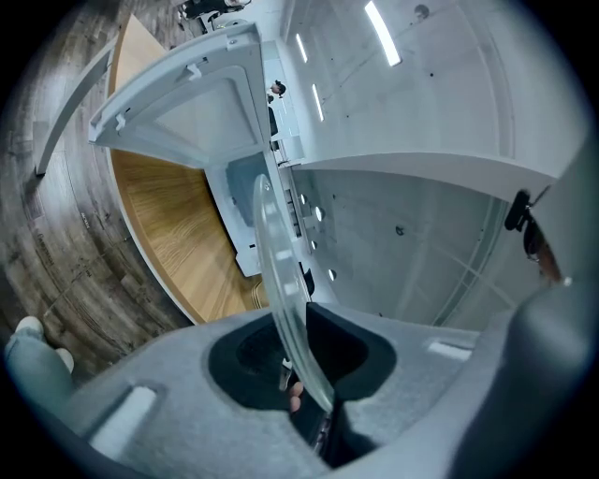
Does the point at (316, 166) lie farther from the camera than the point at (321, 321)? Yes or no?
Yes

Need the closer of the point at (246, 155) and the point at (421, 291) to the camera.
The point at (246, 155)

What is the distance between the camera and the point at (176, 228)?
0.250 m

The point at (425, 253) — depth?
2.221 m

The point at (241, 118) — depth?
0.217 m

